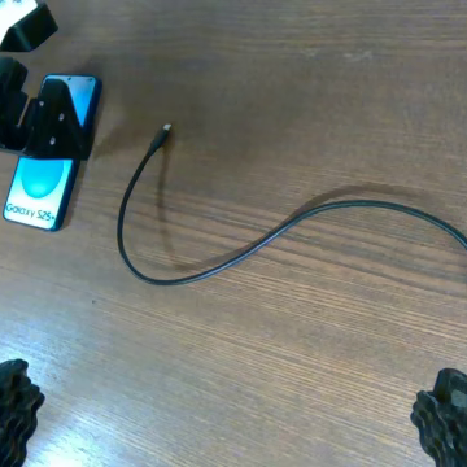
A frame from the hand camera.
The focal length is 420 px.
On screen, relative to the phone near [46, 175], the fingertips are lower.
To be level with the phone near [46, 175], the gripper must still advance 32.4 cm.
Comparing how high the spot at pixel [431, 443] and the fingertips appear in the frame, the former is lower.
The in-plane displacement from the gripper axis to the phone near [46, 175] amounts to 18.6 cm to the left and 4.9 cm down.
